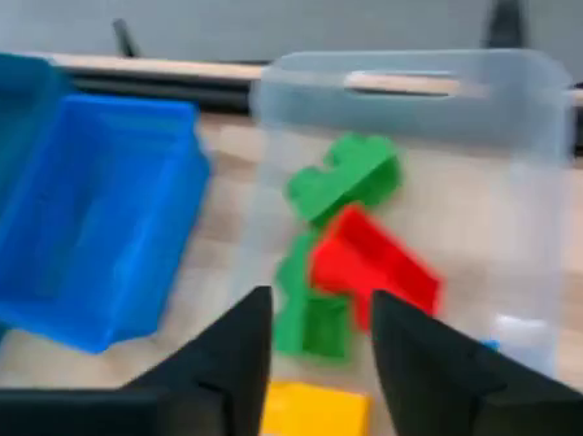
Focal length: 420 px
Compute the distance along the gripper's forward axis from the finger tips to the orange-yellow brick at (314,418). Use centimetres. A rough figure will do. ~5 centimetres.
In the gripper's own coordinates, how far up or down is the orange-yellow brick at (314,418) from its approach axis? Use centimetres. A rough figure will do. Down by 9 centimetres.
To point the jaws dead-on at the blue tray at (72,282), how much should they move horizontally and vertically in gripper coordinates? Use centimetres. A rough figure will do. Left by 16 centimetres and down by 8 centimetres.
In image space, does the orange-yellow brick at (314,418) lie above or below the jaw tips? Below.
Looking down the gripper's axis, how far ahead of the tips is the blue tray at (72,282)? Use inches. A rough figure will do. ~7 inches.
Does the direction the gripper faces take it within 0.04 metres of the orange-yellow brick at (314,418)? No.
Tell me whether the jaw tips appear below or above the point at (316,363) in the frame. Above.
